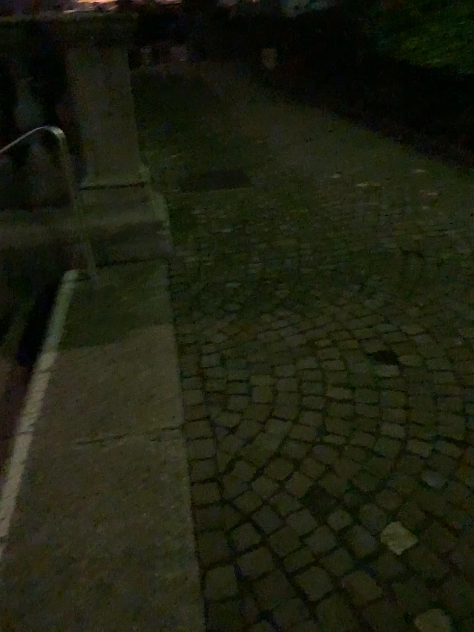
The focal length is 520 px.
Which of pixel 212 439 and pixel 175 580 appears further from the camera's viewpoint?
pixel 212 439

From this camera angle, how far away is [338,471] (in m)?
1.81

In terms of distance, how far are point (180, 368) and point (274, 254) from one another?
136 centimetres

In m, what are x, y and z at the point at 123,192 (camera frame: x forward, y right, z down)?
(3.39, -0.73, -0.76)

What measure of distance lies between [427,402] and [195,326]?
1.20 m

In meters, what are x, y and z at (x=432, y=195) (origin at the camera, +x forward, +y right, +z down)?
(4.27, 1.60, -0.93)

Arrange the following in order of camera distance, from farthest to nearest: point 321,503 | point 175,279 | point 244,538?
point 175,279 > point 321,503 > point 244,538

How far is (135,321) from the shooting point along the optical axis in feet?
9.18

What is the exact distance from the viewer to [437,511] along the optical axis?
5.36 feet

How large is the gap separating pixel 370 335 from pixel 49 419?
1510 mm

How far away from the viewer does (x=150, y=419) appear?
2080 millimetres

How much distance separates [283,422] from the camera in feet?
6.70

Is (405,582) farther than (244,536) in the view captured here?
No

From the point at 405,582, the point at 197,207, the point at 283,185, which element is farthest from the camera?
the point at 283,185

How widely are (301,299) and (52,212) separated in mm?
1715

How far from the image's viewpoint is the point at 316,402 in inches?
84.4

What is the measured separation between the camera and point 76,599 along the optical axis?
1.44 meters

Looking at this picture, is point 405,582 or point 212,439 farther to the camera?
point 212,439

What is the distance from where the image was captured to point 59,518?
1679 mm

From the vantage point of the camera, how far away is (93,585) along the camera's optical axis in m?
1.47

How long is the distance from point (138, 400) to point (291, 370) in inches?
27.0

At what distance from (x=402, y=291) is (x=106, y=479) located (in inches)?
73.8

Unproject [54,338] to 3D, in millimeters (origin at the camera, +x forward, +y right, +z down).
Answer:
(2699, -939, 151)
